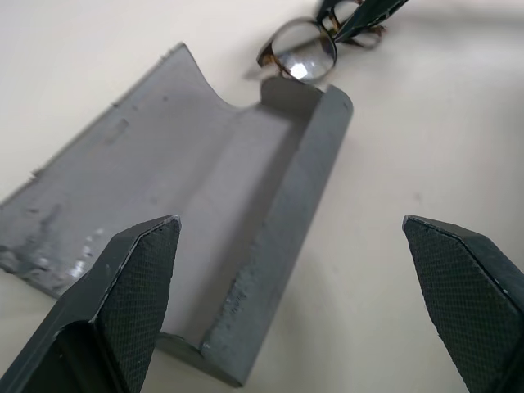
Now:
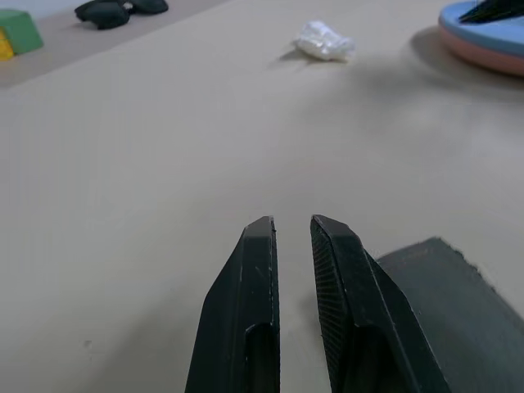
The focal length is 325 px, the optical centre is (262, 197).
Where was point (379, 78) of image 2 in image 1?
out of view
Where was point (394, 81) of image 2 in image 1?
out of view
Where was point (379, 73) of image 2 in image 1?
out of view
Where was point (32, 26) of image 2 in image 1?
out of view
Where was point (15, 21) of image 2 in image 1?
out of view
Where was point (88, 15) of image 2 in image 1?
out of view
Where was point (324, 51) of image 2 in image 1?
out of view
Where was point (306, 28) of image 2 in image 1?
out of view
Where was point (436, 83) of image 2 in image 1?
out of view
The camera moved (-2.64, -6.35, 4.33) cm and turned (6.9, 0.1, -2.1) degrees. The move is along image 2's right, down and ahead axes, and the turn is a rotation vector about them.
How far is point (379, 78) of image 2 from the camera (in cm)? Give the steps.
In image 1: out of view, so can't triangulate
Estimated depth ≈ 30.4 cm
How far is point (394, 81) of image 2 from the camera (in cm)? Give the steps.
In image 1: out of view, so can't triangulate
Estimated depth ≈ 29.9 cm
